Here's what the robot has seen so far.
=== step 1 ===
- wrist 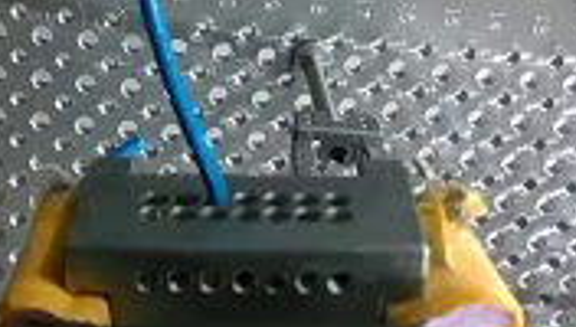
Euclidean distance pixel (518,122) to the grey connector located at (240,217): 360 mm
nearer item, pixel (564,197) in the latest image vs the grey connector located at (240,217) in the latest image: the grey connector located at (240,217) in the latest image
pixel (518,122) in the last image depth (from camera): 462 mm
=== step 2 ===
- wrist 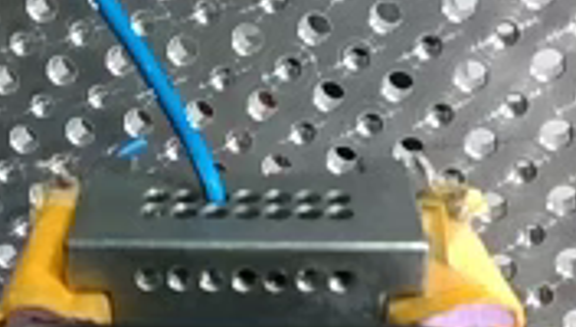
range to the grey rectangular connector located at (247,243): 112 mm
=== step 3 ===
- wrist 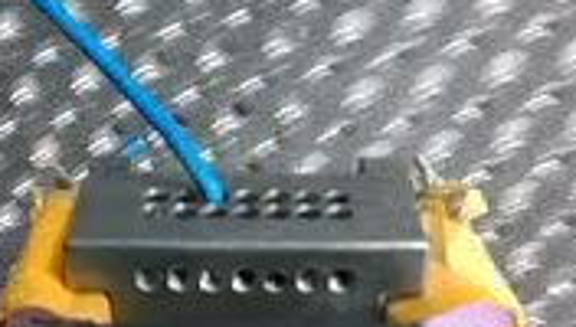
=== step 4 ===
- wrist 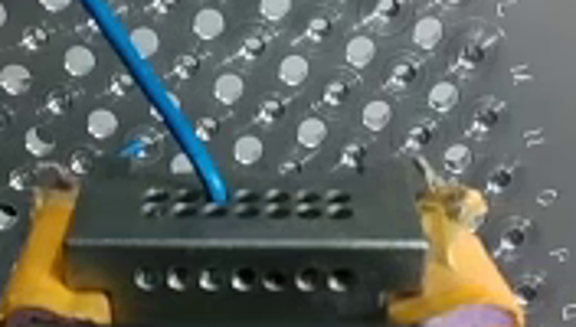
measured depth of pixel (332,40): 284 mm
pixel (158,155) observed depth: 295 mm
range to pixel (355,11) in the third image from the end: 271 mm
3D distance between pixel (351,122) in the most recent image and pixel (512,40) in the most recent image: 51 mm
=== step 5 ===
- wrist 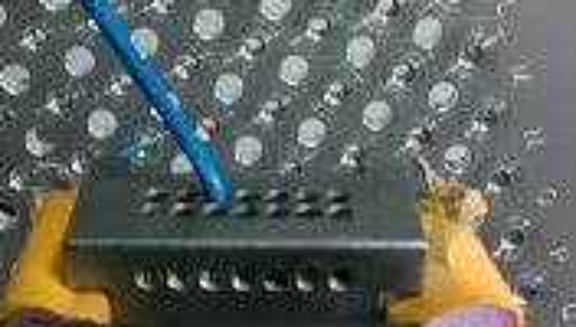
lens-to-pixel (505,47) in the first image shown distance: 445 mm
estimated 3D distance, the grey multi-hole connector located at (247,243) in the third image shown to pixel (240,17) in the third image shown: 176 mm
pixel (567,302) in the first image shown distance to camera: 495 mm
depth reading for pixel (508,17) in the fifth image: 283 mm
